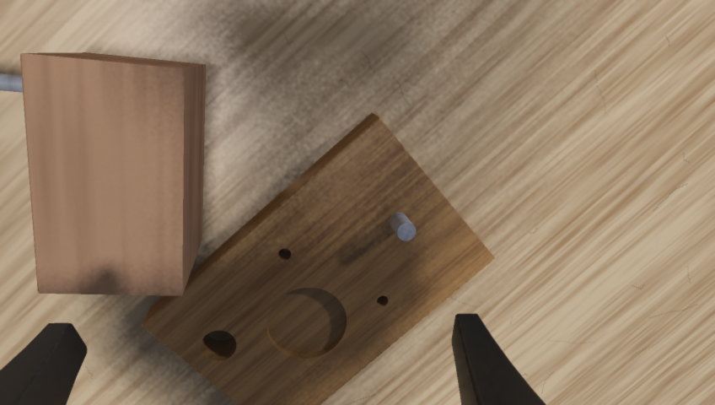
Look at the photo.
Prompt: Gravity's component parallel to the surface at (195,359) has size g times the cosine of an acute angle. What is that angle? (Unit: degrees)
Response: 90 deg

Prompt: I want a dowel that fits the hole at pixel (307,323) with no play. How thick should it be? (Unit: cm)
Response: 3 centimetres

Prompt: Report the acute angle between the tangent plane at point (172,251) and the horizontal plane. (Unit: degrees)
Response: 0 deg

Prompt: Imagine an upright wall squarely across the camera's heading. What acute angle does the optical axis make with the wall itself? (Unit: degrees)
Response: 19 deg

